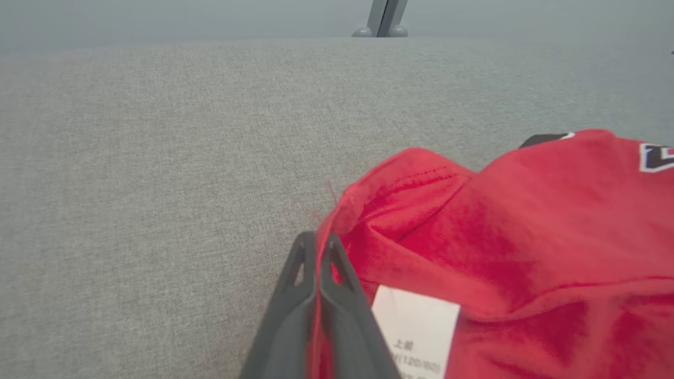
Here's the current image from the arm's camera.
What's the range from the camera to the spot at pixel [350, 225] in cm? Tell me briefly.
12.6 centimetres.
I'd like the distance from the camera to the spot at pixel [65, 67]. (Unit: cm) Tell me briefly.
I'd estimate 21.5 centimetres.
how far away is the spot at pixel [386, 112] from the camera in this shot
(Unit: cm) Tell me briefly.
Estimated at 22.9 centimetres.
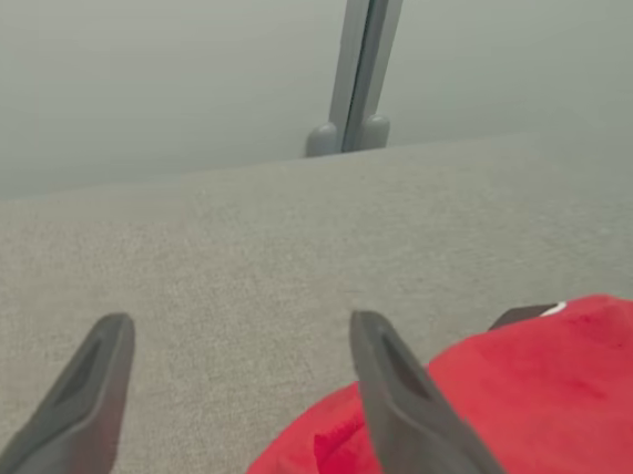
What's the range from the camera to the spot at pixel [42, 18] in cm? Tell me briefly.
49.2 centimetres.
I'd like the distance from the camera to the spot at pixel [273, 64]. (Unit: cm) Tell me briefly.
I'd estimate 62.4 centimetres.
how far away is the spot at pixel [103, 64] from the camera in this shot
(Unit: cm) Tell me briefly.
Estimated at 54.0 centimetres.
